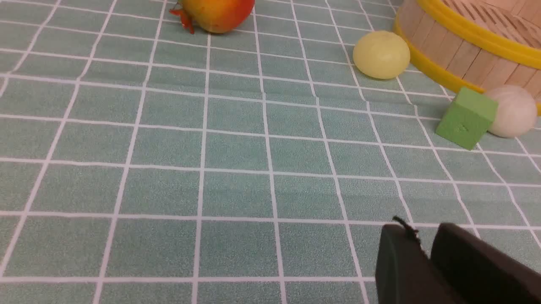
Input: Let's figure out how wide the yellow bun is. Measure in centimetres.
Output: That'd be about 5.6 cm.
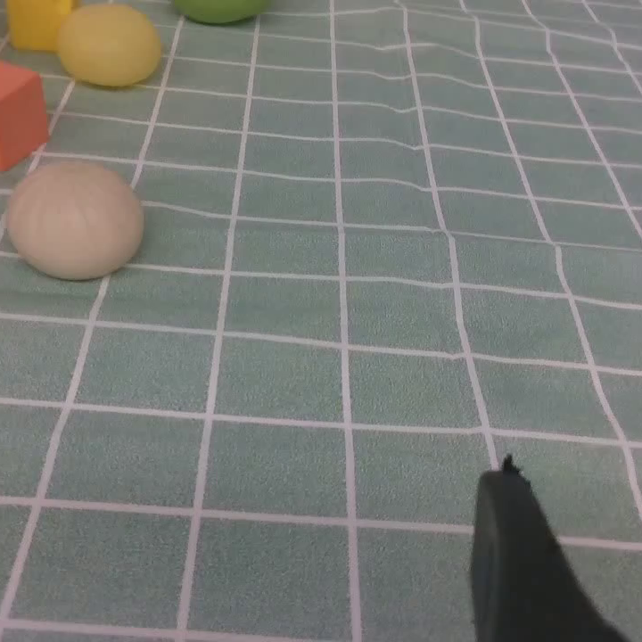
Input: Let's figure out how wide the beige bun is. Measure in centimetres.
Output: That'd be about 5.2 cm.
